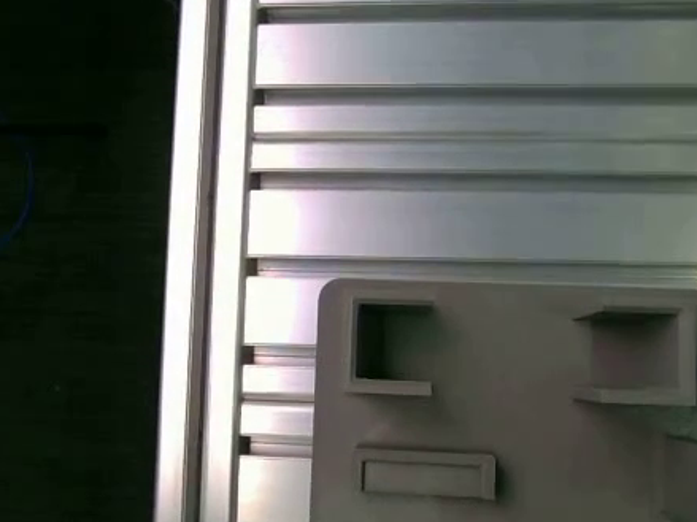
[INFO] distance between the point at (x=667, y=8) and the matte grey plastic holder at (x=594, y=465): 205 millimetres
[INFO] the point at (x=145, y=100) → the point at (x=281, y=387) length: 1041 millimetres
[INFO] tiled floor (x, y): not in this picture
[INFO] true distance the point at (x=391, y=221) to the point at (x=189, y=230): 91 millimetres
